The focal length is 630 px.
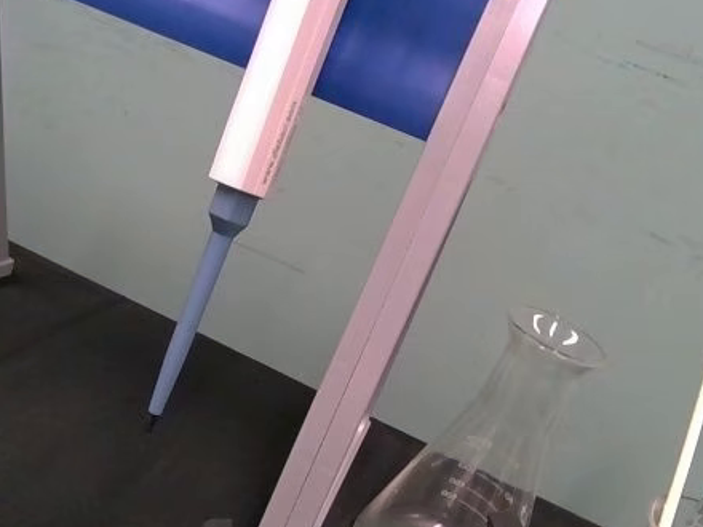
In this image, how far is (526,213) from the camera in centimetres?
61.5

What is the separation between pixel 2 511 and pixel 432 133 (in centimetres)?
24.4

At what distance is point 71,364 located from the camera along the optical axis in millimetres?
373

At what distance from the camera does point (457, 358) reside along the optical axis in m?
0.670

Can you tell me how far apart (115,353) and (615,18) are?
1.601ft

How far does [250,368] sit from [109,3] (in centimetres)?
25.1

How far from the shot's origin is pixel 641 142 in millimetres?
573

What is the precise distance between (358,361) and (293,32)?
0.125 metres

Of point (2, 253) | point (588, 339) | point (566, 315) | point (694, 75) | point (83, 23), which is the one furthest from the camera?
point (83, 23)

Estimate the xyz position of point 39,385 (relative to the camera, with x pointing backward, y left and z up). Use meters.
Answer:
(-0.346, 0.178, -0.070)

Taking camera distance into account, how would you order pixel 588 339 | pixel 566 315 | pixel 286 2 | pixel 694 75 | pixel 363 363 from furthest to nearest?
pixel 566 315
pixel 694 75
pixel 588 339
pixel 363 363
pixel 286 2

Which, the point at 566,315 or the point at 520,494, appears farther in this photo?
the point at 566,315

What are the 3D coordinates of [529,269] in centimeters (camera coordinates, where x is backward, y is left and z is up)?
(-62.5, -17.4, -0.7)

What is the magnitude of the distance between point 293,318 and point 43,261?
1.043 feet

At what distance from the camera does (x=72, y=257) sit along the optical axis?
32.28 inches

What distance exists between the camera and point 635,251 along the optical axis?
59.4 centimetres

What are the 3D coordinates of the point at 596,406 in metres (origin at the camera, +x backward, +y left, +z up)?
(-0.638, -0.248, -0.146)

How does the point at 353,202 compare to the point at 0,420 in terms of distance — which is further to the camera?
the point at 353,202

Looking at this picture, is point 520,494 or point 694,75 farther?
point 694,75

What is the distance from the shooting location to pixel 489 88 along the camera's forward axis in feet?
0.793

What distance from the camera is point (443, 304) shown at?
25.98 inches

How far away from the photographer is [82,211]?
795mm

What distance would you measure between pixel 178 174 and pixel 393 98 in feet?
1.751
